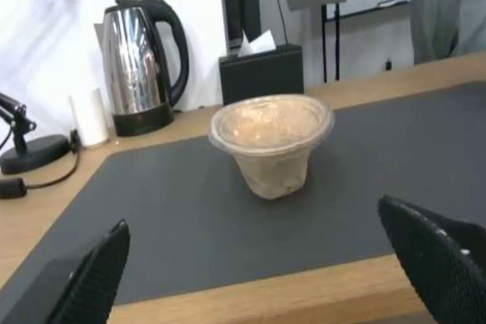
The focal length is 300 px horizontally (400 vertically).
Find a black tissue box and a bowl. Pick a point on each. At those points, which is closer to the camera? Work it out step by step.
Black tissue box: at (273, 71), depth ≈ 72.0 cm
Bowl: at (271, 133), depth ≈ 44.5 cm
Compare the depths: 44.5 < 72.0
Closer to the camera: bowl
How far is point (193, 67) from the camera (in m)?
0.83
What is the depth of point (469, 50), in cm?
102.3
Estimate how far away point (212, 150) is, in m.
0.54
